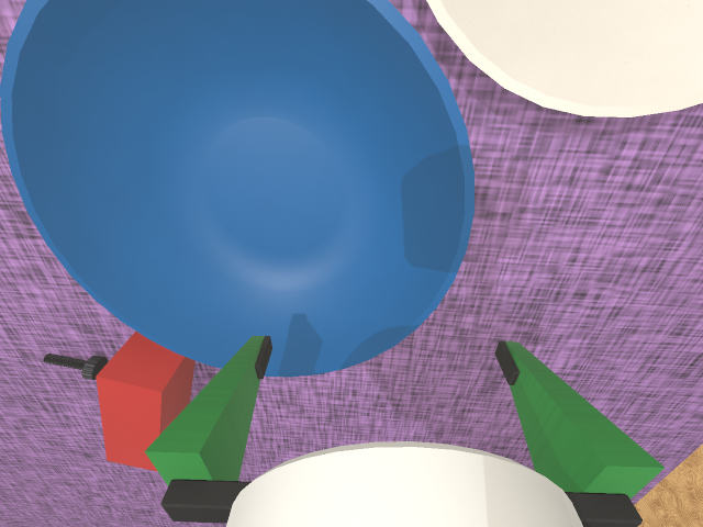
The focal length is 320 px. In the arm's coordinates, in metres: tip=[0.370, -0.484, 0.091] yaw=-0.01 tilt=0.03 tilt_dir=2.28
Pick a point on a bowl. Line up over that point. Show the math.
Bowl: pixel (242, 170)
Going straight down, the gripper lands at: (381, 314)
Gap right in the image ≈ -0.062 m
Gap up in the image ≈ 0.055 m
Image right, in the arm's axes = (cos(yaw), sin(yaw)) = (cos(-0.01), sin(-0.01)) = (1.000, -0.010)
Image up, in the arm's axes = (-sin(yaw), cos(yaw)) = (0.010, 1.000)
Move = gap right · image right + gap up · image up = -0.062 · (1.000, -0.010) + 0.055 · (0.010, 1.000) = (-0.061, 0.056) m
Target = tip + move = (0.370, -0.484) + (-0.061, 0.056) = (0.309, -0.428) m
Distance to move = √((-0.061)² + 0.056²) = 0.083 m
Already lined up (within 0.02 m)? 0.083 ≥ 0.02, so no
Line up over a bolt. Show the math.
Bolt: pixel (79, 363)
Going straight down, the gripper lands at: (381, 314)
Gap right in the image ≈ -0.186 m
Gap up in the image ≈ -0.067 m
Image right, in the arm's axes = (cos(yaw), sin(yaw)) = (cos(-0.01), sin(-0.01)) = (1.000, -0.010)
Image up, in the arm's axes = (-sin(yaw), cos(yaw)) = (0.010, 1.000)
Move = gap right · image right + gap up · image up = -0.186 · (1.000, -0.010) + (-0.067) · (0.010, 1.000) = (-0.187, -0.065) m
Target = tip + move = (0.370, -0.484) + (-0.187, -0.065) = (0.183, -0.549) m
Distance to move = √((-0.187)² + (-0.065)²) = 0.198 m
Already lined up (within 0.02 m)? 0.198 ≥ 0.02, so no
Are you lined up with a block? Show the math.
Block: pixel (141, 397)
Going straight down, the gripper lands at: (381, 314)
Gap right in the image ≈ -0.121 m
Gap up in the image ≈ -0.052 m
Image right, in the arm's axes = (cos(yaw), sin(yaw)) = (cos(-0.01), sin(-0.01)) = (1.000, -0.010)
Image up, in the arm's axes = (-sin(yaw), cos(yaw)) = (0.010, 1.000)
Move = gap right · image right + gap up · image up = -0.121 · (1.000, -0.010) + (-0.052) · (0.010, 1.000) = (-0.122, -0.051) m
Target = tip + move = (0.370, -0.484) + (-0.122, -0.051) = (0.248, -0.535) m
Distance to move = √((-0.122)² + (-0.051)²) = 0.132 m
Lined up (within 0.02 m)? 0.132 ≥ 0.02, so no
